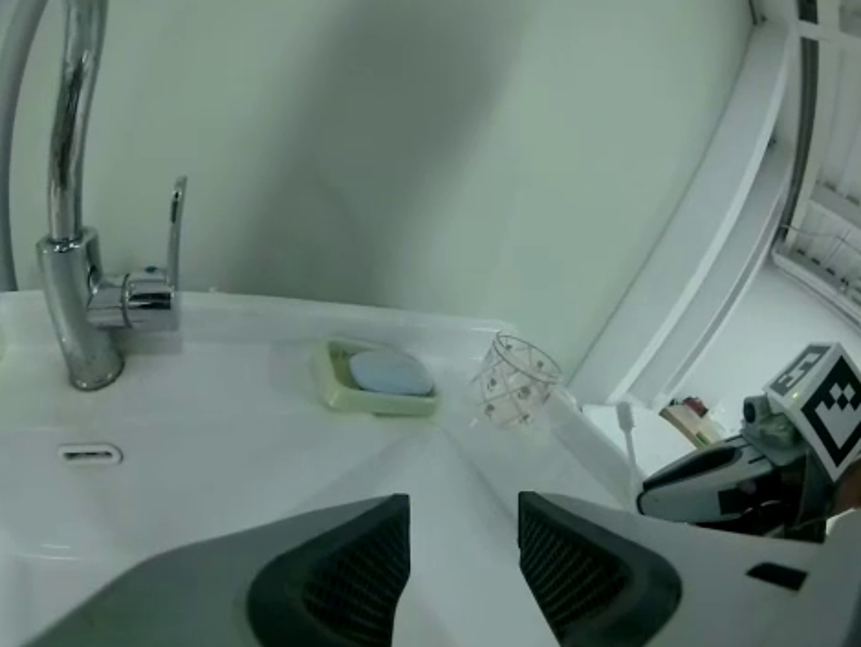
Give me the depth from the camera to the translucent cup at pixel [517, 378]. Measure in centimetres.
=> about 29.2 centimetres
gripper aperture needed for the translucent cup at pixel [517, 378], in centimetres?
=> about 8.3 centimetres
